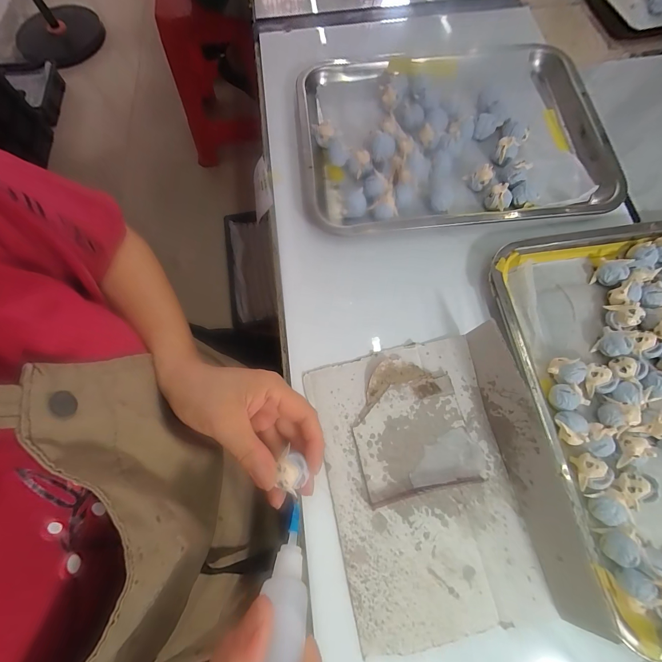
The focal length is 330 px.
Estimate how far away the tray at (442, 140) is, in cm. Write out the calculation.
Endpoints: (301, 153), (604, 127)
Physical span ≈ 37.3 cm
Apparent span = √((604 − 301)² + (153 − 127)²) = 304 px
Distance from the camera = focal length × physical span / apparent span = 330 × 37.3 / 304 = 40.5 cm
